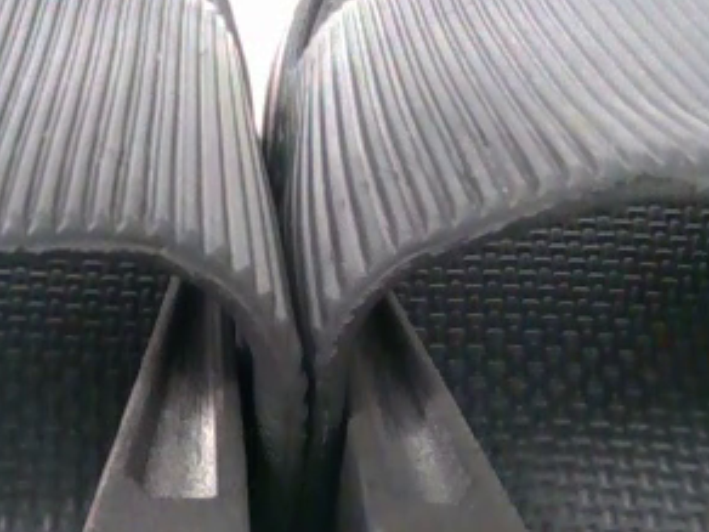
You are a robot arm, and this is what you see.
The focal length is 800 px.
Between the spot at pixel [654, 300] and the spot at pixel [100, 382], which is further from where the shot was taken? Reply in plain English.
Of the pair the spot at pixel [100, 382] and the spot at pixel [654, 300], the one farther out is the spot at pixel [654, 300].
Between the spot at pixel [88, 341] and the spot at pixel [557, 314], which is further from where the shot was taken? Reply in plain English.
Of the pair the spot at pixel [557, 314] and the spot at pixel [88, 341], the one farther out is the spot at pixel [557, 314].
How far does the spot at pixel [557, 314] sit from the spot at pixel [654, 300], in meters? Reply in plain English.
The distance of the spot at pixel [654, 300] from the spot at pixel [557, 314] is about 0.017 m.
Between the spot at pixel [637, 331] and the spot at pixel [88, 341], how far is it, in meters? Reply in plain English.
The distance separating the spot at pixel [88, 341] and the spot at pixel [637, 331] is roughly 0.081 m.
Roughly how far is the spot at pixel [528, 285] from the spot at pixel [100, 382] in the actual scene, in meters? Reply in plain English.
Taking depth into account, the spot at pixel [528, 285] and the spot at pixel [100, 382] are 0.064 m apart.
